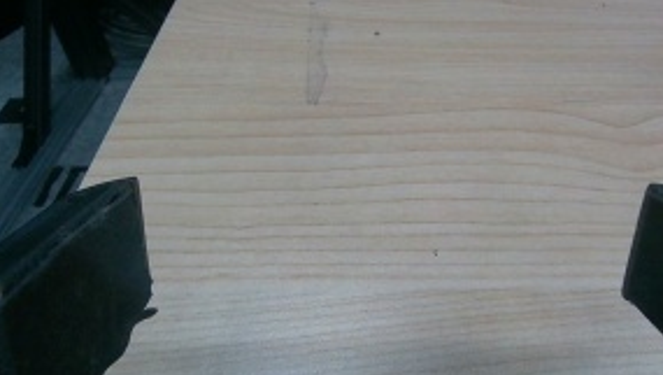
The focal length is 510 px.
### distance camera point x=257, y=355
Roughly 5.1 inches.

### Of point x=264, y=362 and point x=291, y=222, which has the smaller depth?
Point x=264, y=362.

### Point x=177, y=241 and point x=261, y=159: which one is nearer to the camera?
Point x=177, y=241.

### Find out if point x=77, y=257 is farther than 1 inch from the camera
Reply YES or NO.
YES.

### Estimate the real-world distance between point x=177, y=241 and point x=261, y=159.
Roughly 1.7 inches.

